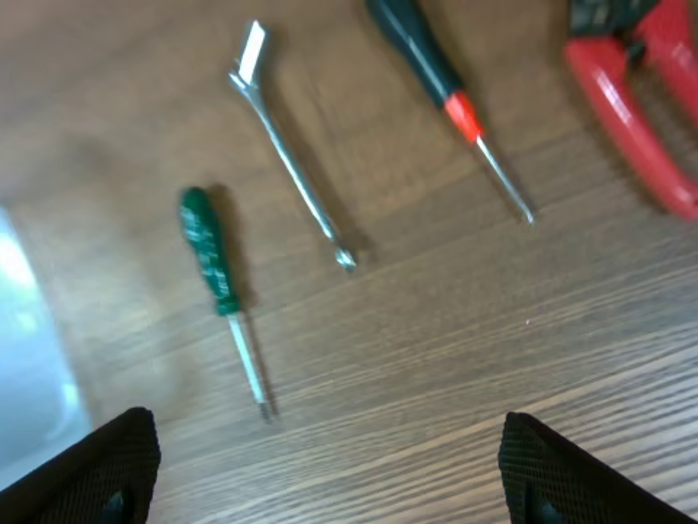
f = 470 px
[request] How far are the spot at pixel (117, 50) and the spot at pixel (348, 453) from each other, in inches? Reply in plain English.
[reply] Close to 10.7 inches.
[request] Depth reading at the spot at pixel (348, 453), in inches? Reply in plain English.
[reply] Roughly 10.1 inches from the viewpoint.
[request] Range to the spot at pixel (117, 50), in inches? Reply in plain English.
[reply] That's 10.8 inches.
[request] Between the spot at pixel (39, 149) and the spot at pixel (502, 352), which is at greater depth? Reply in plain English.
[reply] The spot at pixel (39, 149) is the more distant one.
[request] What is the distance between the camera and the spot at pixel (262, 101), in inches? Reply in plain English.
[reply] The spot at pixel (262, 101) sits about 10.1 inches away.
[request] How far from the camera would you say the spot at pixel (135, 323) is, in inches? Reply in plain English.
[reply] About 10.8 inches.
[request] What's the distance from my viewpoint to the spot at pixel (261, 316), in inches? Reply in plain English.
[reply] That's 10.4 inches.
